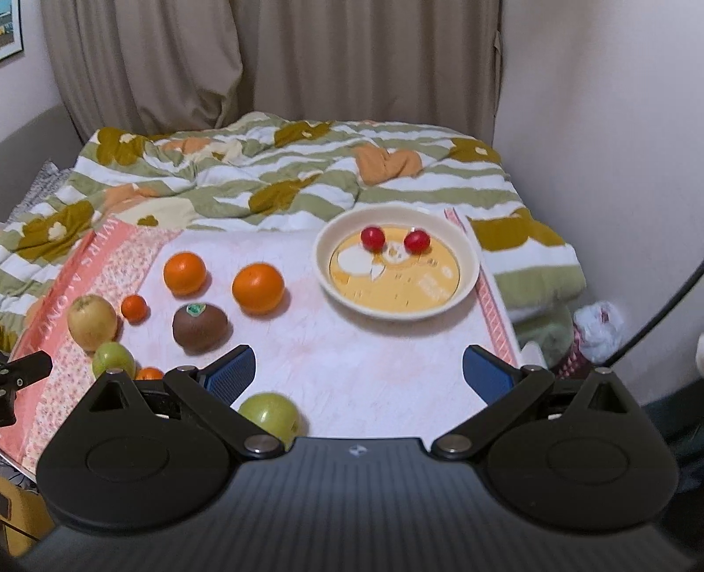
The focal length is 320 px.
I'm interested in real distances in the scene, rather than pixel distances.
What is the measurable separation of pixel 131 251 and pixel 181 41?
1126mm

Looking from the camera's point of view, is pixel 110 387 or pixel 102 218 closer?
pixel 110 387

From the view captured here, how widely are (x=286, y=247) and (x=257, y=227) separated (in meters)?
0.352

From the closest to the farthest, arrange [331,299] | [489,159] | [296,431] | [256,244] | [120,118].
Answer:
1. [296,431]
2. [331,299]
3. [256,244]
4. [489,159]
5. [120,118]

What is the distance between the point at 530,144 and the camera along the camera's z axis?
100.5cm

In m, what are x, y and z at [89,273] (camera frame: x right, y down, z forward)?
(-0.440, 0.004, 0.412)

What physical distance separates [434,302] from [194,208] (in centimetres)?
72.2

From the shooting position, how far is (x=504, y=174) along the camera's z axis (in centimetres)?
92.4

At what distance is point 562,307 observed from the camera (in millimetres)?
619

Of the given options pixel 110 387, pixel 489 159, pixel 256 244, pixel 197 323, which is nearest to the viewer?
pixel 110 387

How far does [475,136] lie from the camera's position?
4.525ft

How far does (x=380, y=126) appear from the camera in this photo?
124.2 cm

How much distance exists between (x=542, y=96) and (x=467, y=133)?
0.585 meters

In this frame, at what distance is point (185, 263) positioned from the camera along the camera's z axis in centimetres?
36.8

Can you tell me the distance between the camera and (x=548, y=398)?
0.247 ft

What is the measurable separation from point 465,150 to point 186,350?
3.510ft

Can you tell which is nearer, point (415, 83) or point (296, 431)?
point (296, 431)

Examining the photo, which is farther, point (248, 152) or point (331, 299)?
point (248, 152)

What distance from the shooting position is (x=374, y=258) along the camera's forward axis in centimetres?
42.2

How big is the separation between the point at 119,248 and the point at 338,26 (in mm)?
1220

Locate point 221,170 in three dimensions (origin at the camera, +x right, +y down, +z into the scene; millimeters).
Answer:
(-420, -312, 939)

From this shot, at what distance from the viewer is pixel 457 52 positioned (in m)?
1.162

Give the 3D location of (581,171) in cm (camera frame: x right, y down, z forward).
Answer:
(63.8, -28.1, 74.6)
